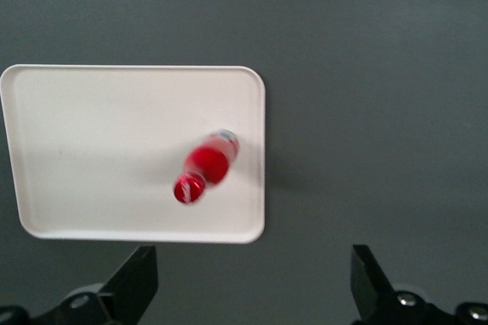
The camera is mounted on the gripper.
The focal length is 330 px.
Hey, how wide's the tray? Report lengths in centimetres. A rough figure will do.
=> 27
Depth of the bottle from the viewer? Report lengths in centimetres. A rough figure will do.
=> 36
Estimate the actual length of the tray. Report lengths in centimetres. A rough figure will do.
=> 39
